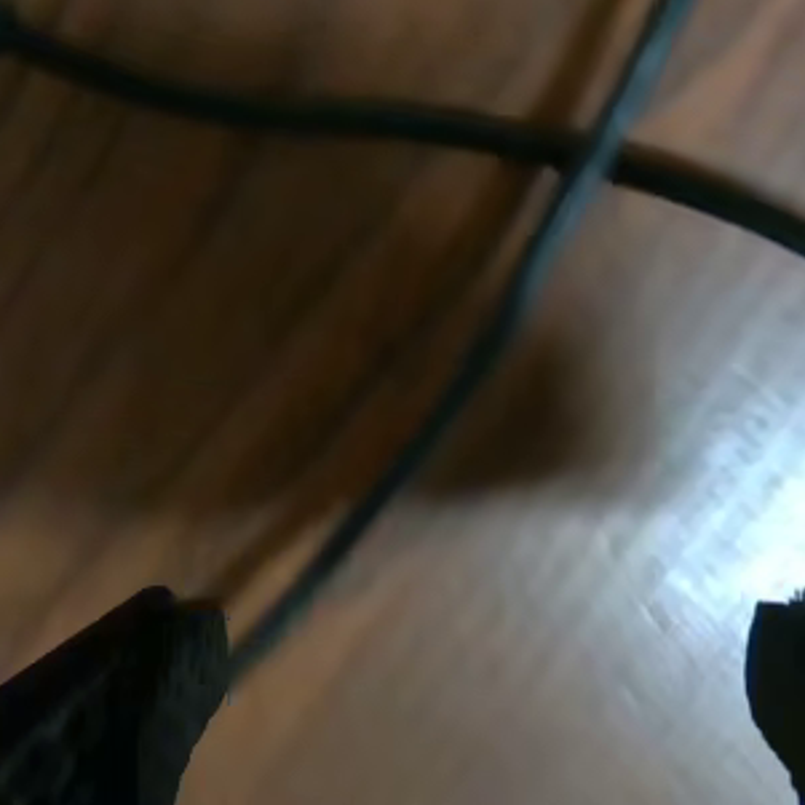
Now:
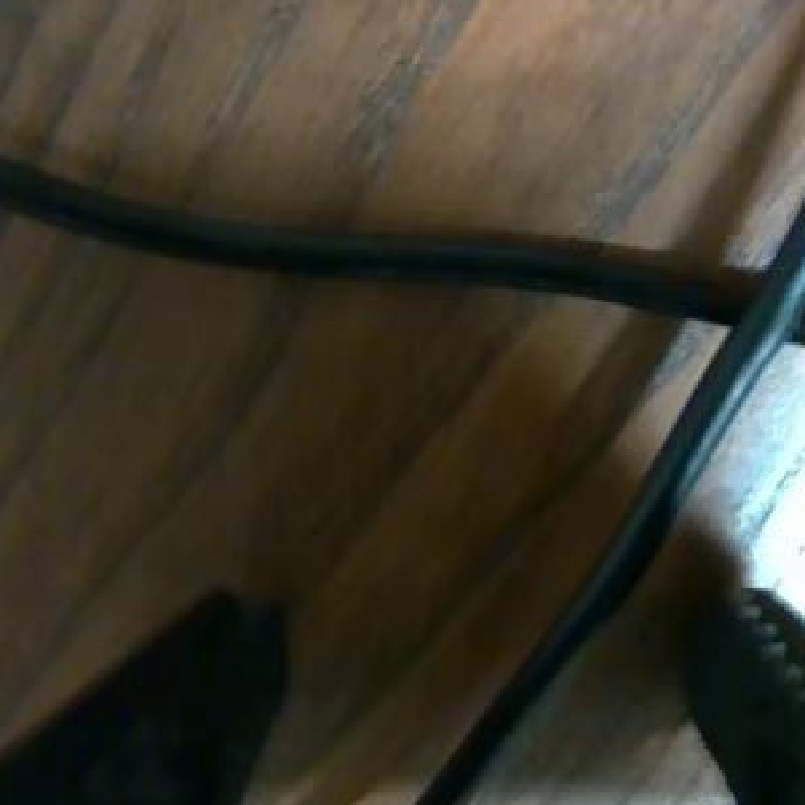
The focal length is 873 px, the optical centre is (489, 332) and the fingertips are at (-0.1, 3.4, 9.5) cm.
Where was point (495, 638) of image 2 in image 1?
[396, 415]
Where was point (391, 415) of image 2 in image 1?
[317, 246]
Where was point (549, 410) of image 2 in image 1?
[437, 239]
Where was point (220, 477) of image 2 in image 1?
[185, 290]
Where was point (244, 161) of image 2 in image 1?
[210, 43]
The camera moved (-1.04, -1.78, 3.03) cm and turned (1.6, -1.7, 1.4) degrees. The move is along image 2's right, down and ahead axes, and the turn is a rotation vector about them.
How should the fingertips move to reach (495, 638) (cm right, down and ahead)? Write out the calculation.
Same point in image 1: (396, 415)
Lens distortion: small
Without the rotation = (396, 415) rotated by (-1.6, 1.7, -1.4) degrees = (424, 441)
Parallax in y = 441 - 638 = -197 px
Pixels from centre = 441 - 332 = 109 px
Depth = (focal length * move down - pixels from centre * move ahead) / parallax = (873 * (-1.78) - 109 * 3.03) / (-197) = (-1553.94 - 330.27) / (-197) = -1884.21 / (-197) = 9.6 cm
Right of the camera = (x - centre x) * depth / focal length = (495 - 489) * 9.6 / 873 = 0.1 cm
Down from the camera = (y - centre y) * depth / focal length = (638 - 332) * 9.6 / 873 = 3.4 cm
Offset = (right, down, depth) - fingertips = (0.1, 3.4, 9.6) - (-0.1, 3.4, 9.5) = (0.2, 0.0, 0.1) cm
Between the fingers? yes
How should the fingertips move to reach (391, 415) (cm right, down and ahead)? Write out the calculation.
Same point in image 1: (317, 246)
Lens distortion: small
Without the rotation = (317, 246) rotated by (-1.6, 1.7, -1.4) degrees = (342, 275)
Parallax in y = 275 - 415 = -140 px
Pixels from centre = 275 - 332 = -57 px
Depth = (focal length * move down - pixels from centre * move ahead) / parallax = (873 * (-1.78) - (-57) * 3.03) / (-140) = (-1553.94 - (-172.71)) / (-140) = -1381.23 / (-140) = 9.9 cm
Right of the camera = (x - centre x) * depth / focal length = (391 - 489) * 9.9 / 873 = -1.1 cm
Down from the camera = (y - centre y) * depth / focal length = (415 - 332) * 9.9 / 873 = 0.9 cm
Offset = (right, down, depth) - fingertips = (-1.1, 0.9, 9.9) - (-0.1, 3.4, 9.5) = (-1.0, -2.5, 0.4) cm
Between the fingers? no
